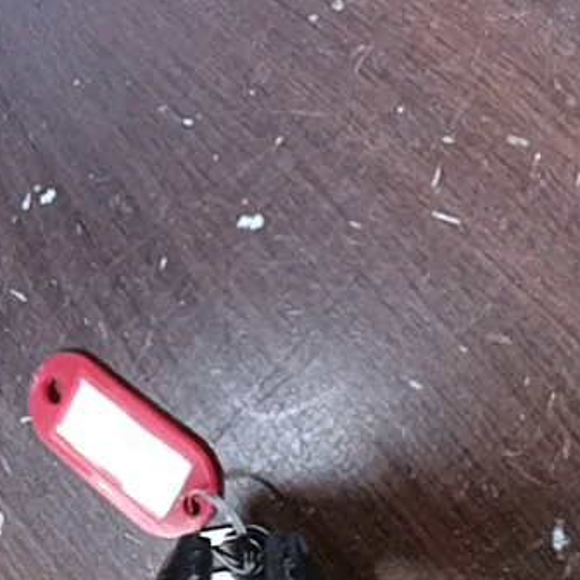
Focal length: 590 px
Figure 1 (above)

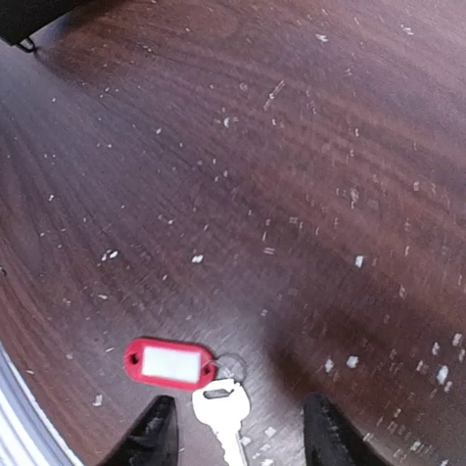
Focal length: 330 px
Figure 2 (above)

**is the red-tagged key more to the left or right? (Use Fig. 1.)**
left

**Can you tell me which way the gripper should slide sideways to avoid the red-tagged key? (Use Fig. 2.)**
right

